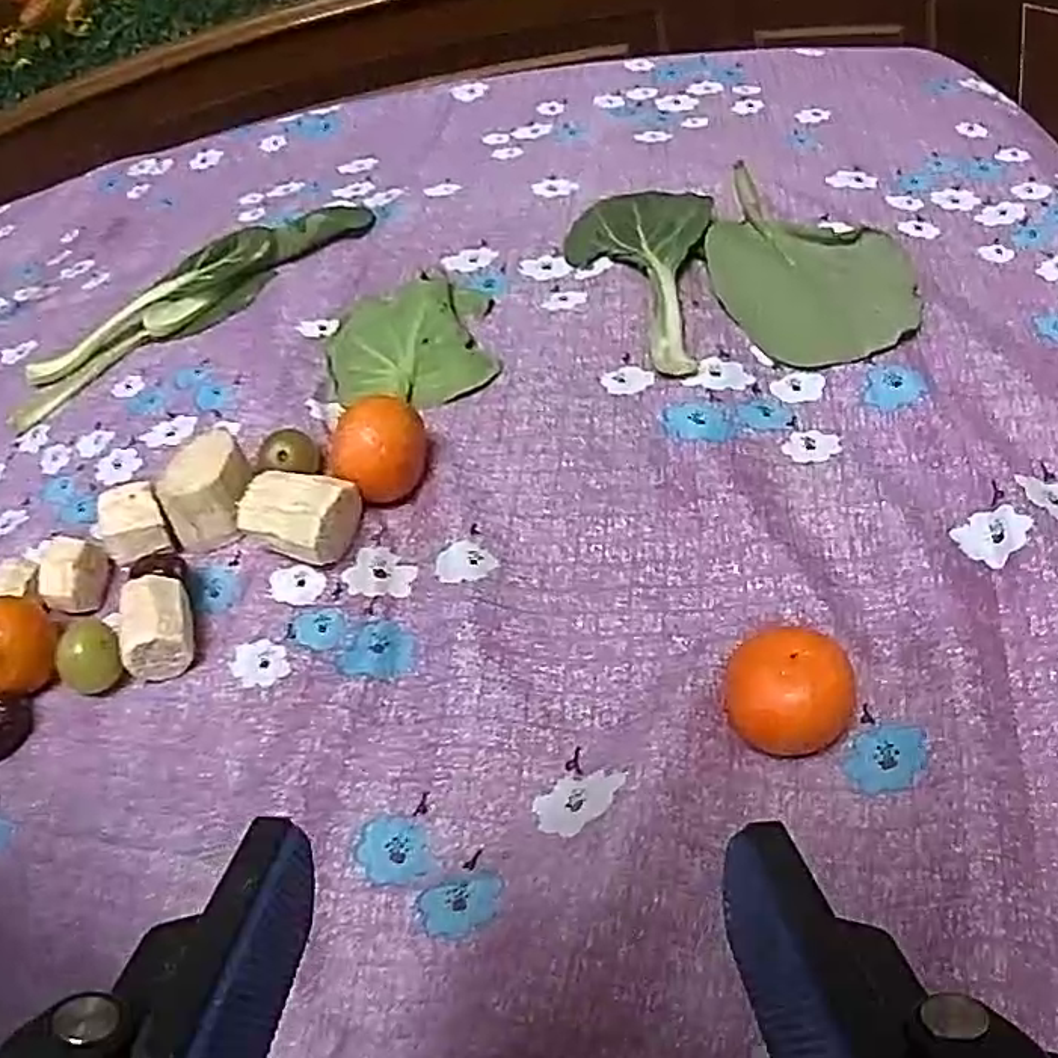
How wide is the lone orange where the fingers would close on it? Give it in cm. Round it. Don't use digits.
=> four centimetres
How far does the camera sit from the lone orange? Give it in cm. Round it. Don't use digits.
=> twenty-two centimetres
